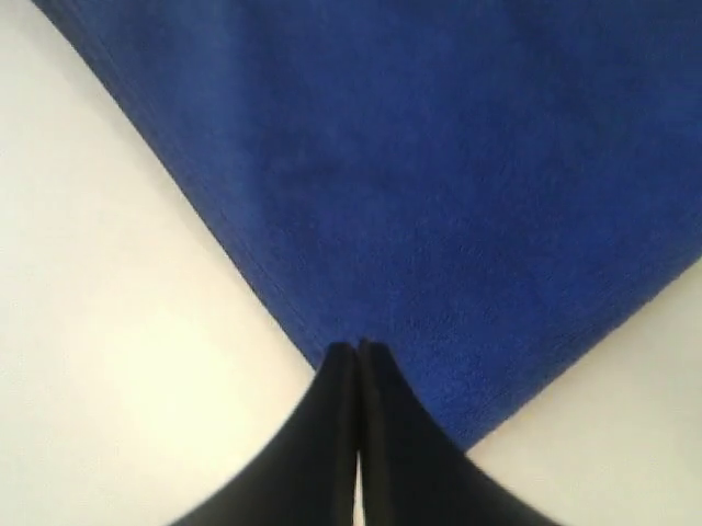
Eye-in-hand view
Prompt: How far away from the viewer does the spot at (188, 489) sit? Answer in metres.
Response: 0.182 metres

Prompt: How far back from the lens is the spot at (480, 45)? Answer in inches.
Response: 7.1 inches

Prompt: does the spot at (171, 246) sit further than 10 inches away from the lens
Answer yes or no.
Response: No

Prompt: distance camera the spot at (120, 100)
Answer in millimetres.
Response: 180 millimetres

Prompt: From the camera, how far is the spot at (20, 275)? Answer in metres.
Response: 0.182 metres

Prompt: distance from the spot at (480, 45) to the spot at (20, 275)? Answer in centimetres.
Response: 17.1 centimetres

